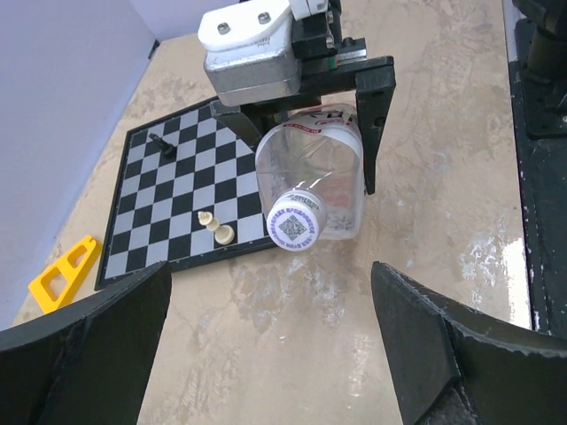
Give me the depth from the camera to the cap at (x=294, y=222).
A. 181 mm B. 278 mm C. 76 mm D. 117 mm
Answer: A. 181 mm
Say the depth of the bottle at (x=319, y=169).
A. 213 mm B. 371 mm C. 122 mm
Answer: A. 213 mm
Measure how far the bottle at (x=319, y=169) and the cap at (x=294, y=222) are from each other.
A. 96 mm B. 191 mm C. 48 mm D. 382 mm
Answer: C. 48 mm
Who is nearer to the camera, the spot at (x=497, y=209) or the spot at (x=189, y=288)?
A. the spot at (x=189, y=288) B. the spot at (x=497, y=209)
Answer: B. the spot at (x=497, y=209)
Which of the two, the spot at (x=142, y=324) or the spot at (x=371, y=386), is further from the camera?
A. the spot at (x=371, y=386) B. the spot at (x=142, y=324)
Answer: A. the spot at (x=371, y=386)
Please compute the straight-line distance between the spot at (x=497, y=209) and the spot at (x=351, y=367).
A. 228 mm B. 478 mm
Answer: A. 228 mm
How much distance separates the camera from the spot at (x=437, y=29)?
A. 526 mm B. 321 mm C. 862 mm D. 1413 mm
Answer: A. 526 mm
